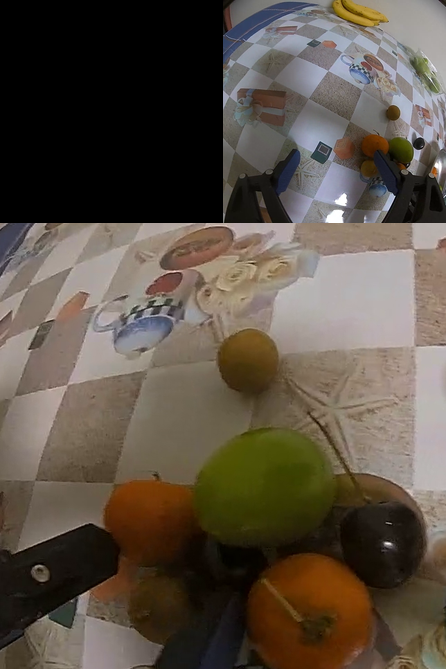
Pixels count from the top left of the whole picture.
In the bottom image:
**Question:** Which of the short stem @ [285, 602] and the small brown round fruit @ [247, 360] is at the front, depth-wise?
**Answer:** the short stem

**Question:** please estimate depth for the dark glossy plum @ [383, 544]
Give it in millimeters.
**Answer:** 111 mm

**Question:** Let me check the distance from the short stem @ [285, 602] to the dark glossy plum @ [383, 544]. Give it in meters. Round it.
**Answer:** 0.03 m

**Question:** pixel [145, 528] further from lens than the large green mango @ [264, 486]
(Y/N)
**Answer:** Y

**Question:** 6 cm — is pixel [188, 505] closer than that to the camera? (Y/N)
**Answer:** N

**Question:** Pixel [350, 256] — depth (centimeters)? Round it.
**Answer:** 19 cm

